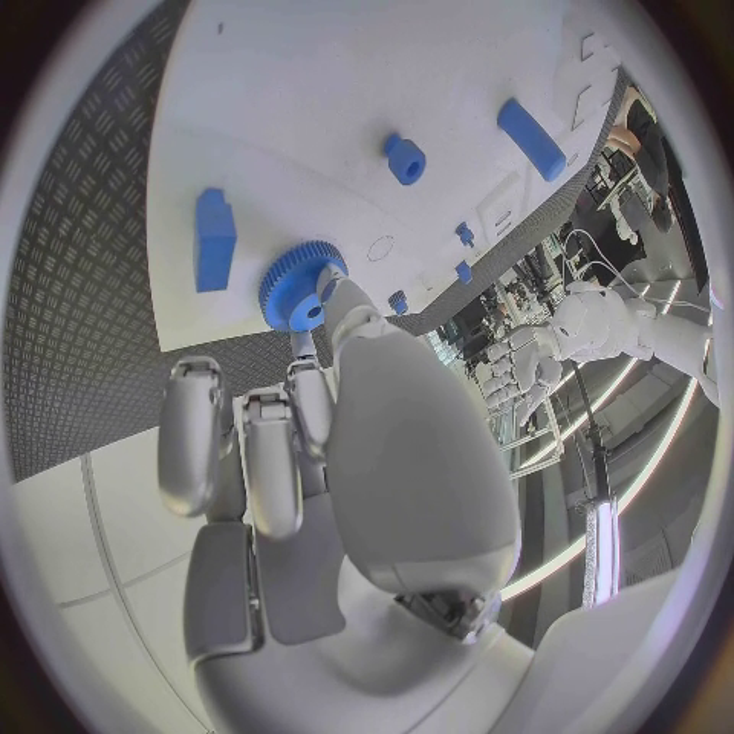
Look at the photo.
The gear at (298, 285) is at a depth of 11.3 cm.
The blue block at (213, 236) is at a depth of 4.7 cm.
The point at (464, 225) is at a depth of 17.3 cm.
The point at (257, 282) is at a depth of 10.8 cm.
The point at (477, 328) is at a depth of 174.5 cm.
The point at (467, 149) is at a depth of 9.1 cm.
